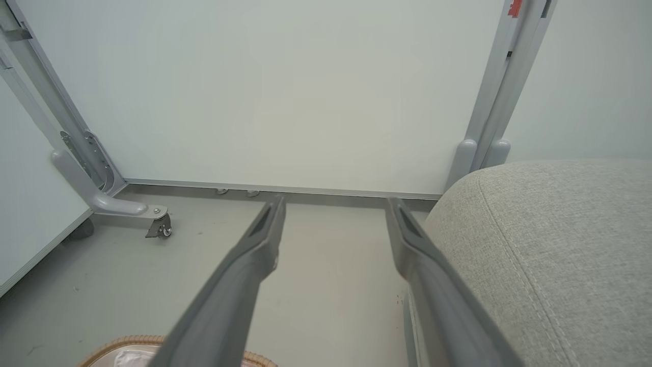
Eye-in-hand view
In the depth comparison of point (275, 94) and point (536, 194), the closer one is point (536, 194).
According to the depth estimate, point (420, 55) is 45 cm from the camera.
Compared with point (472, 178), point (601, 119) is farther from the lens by 16 cm.
